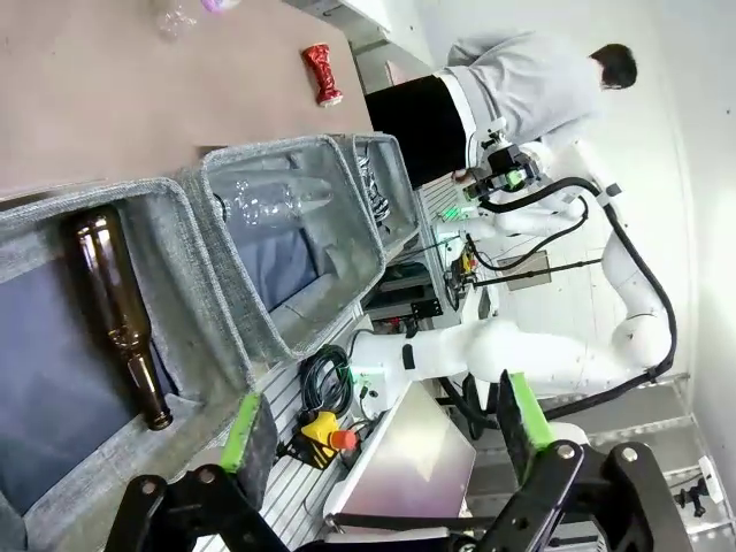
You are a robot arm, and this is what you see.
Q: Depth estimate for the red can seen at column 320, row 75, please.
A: Around 0.74 m
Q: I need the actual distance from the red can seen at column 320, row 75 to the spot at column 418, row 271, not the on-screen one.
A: Around 1.63 m
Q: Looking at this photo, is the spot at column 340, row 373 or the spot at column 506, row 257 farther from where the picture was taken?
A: The spot at column 506, row 257
